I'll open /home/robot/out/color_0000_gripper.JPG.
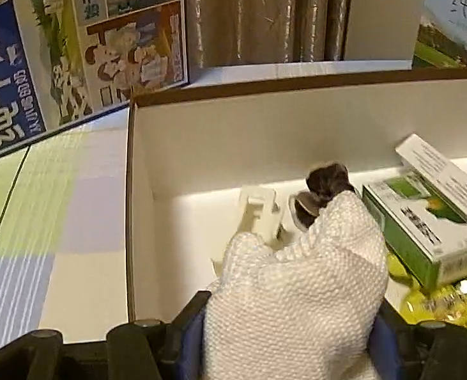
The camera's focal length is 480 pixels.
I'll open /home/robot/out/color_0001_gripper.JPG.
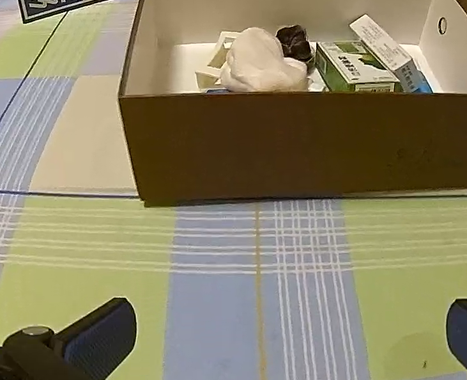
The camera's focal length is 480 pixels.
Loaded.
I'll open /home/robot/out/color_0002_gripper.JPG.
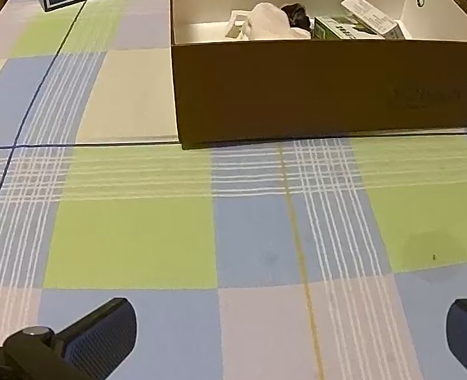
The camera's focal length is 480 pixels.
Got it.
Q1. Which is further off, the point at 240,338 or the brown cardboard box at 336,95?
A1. brown cardboard box at 336,95

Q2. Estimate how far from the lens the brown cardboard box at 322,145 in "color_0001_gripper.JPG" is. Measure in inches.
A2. 14.5

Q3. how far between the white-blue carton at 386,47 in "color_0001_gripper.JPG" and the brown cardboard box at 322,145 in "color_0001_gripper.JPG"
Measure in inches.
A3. 7.4

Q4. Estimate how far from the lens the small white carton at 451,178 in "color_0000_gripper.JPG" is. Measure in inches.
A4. 14.6

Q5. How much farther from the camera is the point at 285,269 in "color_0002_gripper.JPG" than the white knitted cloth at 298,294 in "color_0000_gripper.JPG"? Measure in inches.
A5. 10.5

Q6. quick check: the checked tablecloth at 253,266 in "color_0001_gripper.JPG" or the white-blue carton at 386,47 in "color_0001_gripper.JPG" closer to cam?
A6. checked tablecloth

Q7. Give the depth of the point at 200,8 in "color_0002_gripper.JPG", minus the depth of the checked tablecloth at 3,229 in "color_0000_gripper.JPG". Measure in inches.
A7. 7.8

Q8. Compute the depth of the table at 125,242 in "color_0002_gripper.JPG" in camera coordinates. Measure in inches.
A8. 16.0

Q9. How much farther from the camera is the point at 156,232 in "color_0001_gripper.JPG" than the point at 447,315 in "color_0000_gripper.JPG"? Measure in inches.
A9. 2.8

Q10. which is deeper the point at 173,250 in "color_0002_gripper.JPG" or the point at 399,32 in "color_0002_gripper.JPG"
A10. point at 399,32 in "color_0002_gripper.JPG"

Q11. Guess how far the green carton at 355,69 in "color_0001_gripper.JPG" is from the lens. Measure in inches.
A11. 18.1

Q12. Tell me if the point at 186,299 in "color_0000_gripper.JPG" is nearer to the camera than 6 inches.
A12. No.

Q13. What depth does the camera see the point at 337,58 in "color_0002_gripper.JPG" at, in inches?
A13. 16.5

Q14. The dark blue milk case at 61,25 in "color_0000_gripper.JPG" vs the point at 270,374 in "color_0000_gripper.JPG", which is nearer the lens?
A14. point at 270,374 in "color_0000_gripper.JPG"

